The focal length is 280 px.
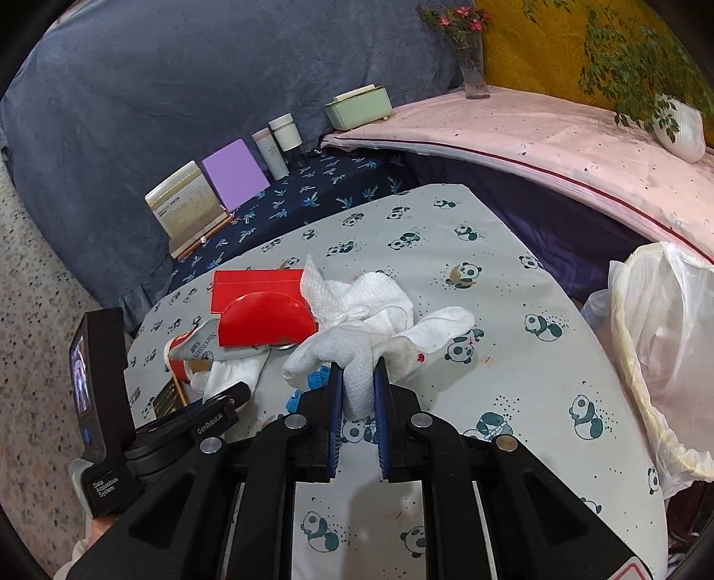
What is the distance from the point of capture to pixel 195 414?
12.7 centimetres

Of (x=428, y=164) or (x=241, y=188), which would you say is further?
(x=241, y=188)

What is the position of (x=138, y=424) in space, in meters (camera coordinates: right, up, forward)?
(-0.294, -0.167, 0.252)

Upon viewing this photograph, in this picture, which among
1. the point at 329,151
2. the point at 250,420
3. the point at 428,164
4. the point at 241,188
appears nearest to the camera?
the point at 250,420

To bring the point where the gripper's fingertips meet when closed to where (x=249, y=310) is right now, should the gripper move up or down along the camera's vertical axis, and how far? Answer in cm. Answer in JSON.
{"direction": "up", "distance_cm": 2.8}

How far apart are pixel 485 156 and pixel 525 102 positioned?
53.9 cm

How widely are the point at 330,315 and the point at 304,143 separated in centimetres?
84.9

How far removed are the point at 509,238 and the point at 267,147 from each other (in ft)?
2.694

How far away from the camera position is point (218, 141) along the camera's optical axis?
0.728m

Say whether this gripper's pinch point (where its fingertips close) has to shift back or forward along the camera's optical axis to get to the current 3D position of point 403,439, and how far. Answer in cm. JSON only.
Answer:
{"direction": "back", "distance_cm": 5.9}

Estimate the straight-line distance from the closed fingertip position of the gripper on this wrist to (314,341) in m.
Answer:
0.029

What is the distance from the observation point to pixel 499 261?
24.2 centimetres

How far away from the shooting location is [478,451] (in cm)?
6.6

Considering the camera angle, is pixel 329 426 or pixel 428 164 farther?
pixel 428 164

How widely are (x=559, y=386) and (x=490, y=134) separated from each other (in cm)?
41.3

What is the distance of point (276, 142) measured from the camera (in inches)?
31.31

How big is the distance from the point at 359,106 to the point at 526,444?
0.878 meters

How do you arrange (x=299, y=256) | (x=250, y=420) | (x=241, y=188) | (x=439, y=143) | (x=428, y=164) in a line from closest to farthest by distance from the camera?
(x=250, y=420) → (x=299, y=256) → (x=439, y=143) → (x=428, y=164) → (x=241, y=188)

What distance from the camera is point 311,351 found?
0.130 meters

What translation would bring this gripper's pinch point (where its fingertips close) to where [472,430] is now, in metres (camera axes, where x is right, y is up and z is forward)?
(0.071, -0.047, 0.023)

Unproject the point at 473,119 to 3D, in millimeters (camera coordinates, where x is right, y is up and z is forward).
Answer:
(274, 431, 517)

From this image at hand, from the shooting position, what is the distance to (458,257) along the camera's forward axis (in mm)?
263

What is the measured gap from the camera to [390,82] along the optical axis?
31.45 inches

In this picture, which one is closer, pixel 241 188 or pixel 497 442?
pixel 497 442

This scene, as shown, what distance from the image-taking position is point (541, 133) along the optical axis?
0.369 m

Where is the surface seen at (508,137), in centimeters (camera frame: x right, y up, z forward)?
(24.0, 26.1, 34.2)

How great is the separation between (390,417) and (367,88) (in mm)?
904
